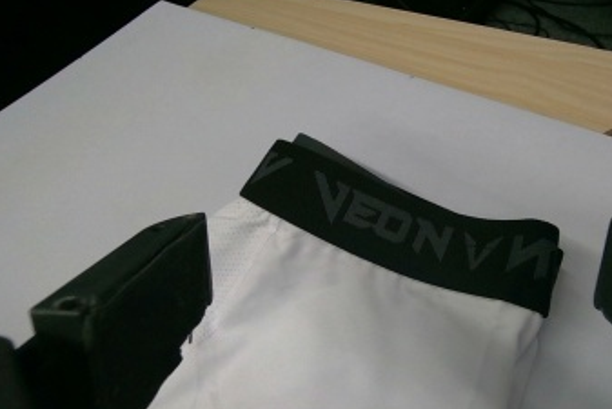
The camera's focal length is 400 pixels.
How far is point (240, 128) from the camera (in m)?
0.30
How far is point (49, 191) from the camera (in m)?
0.32
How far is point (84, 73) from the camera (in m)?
0.44
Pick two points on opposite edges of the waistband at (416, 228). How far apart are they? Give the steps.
Physical size ~ 14.5 cm
Opposite edges: (253, 174), (556, 275)
Apparent size = sqrt((556 - 253)**2 + (275 - 174)**2) = 319 px
